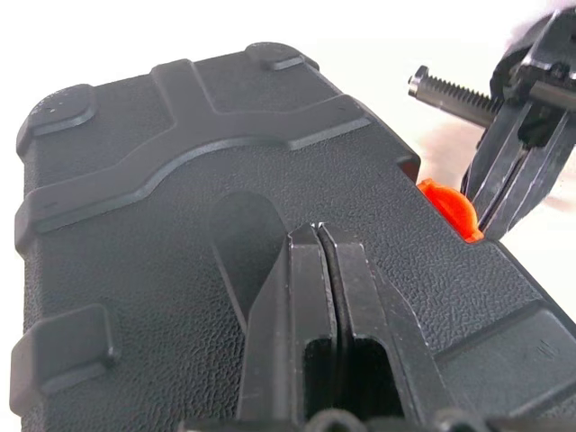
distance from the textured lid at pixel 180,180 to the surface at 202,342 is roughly 2.6 inches
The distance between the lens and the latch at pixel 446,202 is 4.6 inches.
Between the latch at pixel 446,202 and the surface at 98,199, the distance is 4.8 inches.
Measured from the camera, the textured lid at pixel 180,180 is 5.3 inches away.
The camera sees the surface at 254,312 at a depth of 2.6 inches.
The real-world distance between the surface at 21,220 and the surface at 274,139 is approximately 3.9 inches.
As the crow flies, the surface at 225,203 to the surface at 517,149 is 4.5 inches.
